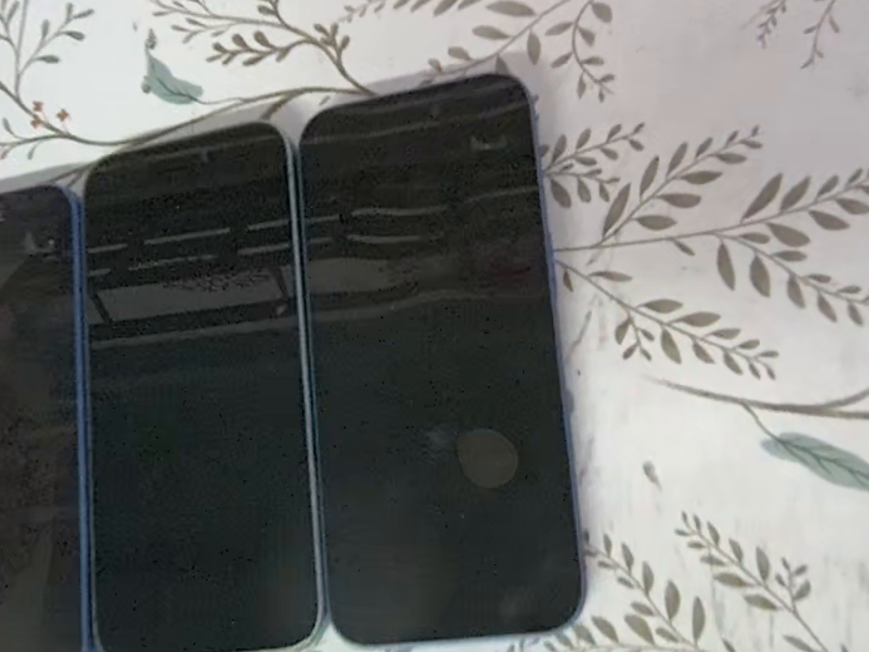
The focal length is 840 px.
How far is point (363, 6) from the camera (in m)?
0.266
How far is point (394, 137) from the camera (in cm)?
24.5
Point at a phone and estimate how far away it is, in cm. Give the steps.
Position in the image: (447, 485)
Endpoints: (405, 95), (460, 638)
Span in pixels = sqrt((460 - 405)^2 + (638 - 95)^2) = 546 px
Physical span: about 14.5 cm
Depth = focal length * physical span / span in pixels = 840 * 14.5 / 546 = 22.3 cm
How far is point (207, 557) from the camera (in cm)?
23.9
